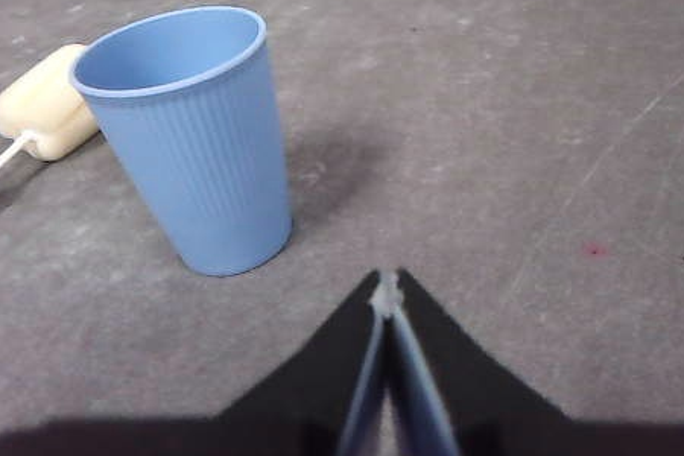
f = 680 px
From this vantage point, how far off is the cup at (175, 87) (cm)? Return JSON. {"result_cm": 24.0}
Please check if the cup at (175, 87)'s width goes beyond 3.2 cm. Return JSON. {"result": true}
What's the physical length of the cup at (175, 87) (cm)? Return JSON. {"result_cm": 11.8}
